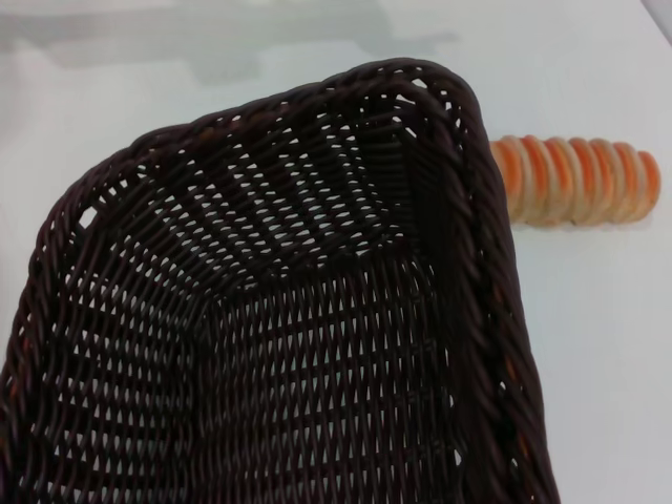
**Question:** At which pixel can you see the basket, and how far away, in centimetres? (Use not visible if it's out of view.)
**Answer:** x=295, y=316, 36 centimeters

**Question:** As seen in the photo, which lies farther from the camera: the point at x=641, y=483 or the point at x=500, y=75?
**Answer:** point at x=500, y=75

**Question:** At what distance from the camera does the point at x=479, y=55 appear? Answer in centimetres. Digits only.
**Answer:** 52

